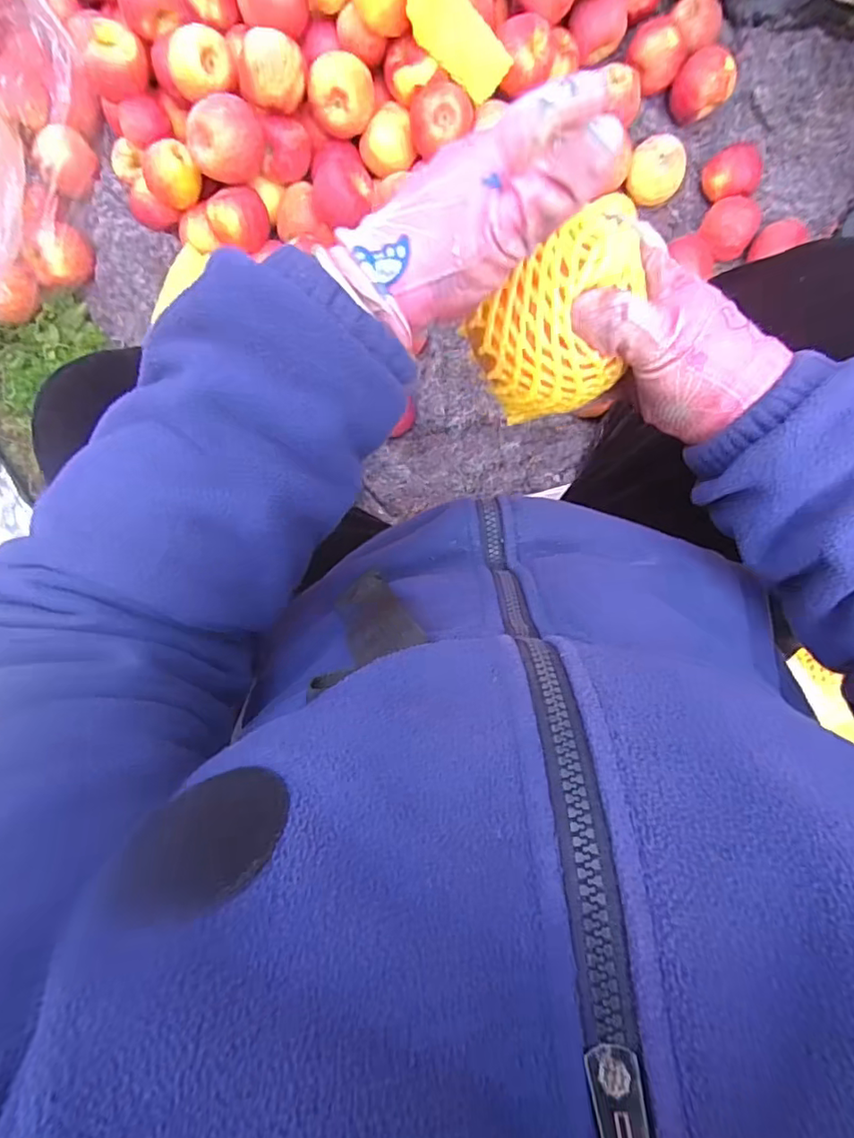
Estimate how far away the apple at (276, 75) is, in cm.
67.5
